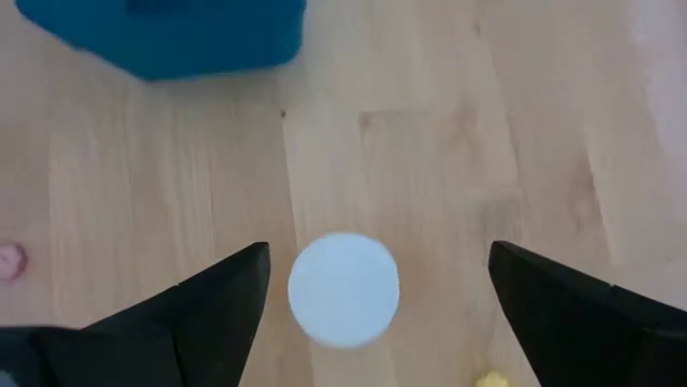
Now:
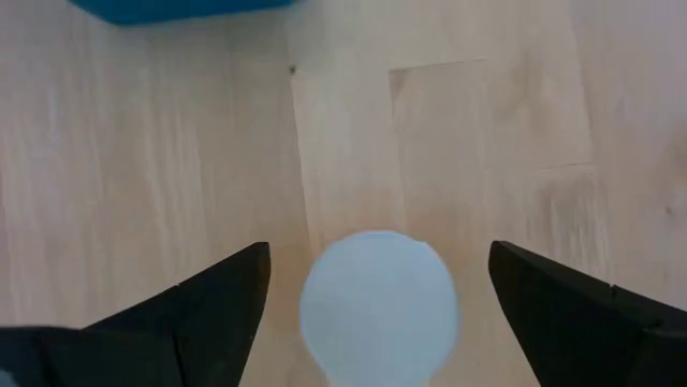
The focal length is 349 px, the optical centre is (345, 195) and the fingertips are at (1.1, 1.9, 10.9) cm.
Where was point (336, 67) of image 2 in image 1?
[317, 110]
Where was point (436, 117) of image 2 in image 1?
[395, 149]
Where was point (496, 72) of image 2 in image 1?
[440, 117]
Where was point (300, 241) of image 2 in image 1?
[288, 242]
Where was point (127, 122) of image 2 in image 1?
[152, 155]
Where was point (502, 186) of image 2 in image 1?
[447, 202]
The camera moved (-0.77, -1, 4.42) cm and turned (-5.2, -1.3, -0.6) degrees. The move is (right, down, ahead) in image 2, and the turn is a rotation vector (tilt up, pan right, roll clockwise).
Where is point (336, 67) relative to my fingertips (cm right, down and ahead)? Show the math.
In image 1: (317, 110)
Lens distortion: small
With the camera's turn undone = (317, 110) rotated by (5.2, 1.3, 0.6) degrees = (325, 75)
Disparity in x = 325 - 336 = -11 px
Pixels from centre = 325 - 345 = -20 px
Depth = (focal length · move right - pixels from centre · move ahead) / disparity = (349 · (-0.77) - (-20) · 4.42) / (-11) = (-268.73 - (-88.4)) / (-11) = -180.33 / (-11) = 16.4 cm
Right of the camera = (x - centre x) · depth / focal length = (336 - 345) · 16.4 / 349 = -0.4 cm
Down from the camera = (y - centre y) · depth / focal length = (67 - 195) · 16.4 / 349 = -6.0 cm
Offset = (right, down, depth) - fingertips = (-0.4, -6.0, 16.4) - (1.1, 1.9, 10.9) = (-1.5, -7.9, 5.5) cm
Between the fingers? no
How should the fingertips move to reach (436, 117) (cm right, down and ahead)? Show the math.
In image 1: (395, 149)
Lens distortion: small
With the camera's turn undone = (395, 149) rotated by (5.2, 1.3, 0.6) degrees = (405, 117)
Disparity in x = 405 - 436 = -31 px
Pixels from centre = 405 - 345 = 60 px
Depth = (focal length · move right - pixels from centre · move ahead) / disparity = (349 · (-0.77) - 60 · 4.42) / (-31) = (-268.73 - 265.2) / (-31) = -533.93 / (-31) = 17.2 cm
Right of the camera = (x - centre x) · depth / focal length = (436 - 345) · 17.2 / 349 = 4.5 cm
Down from the camera = (y - centre y) · depth / focal length = (117 - 195) · 17.2 / 349 = -3.8 cm
Offset = (right, down, depth) - fingertips = (4.5, -3.8, 17.2) - (1.1, 1.9, 10.9) = (3.4, -5.7, 6.3) cm
Between the fingers? no
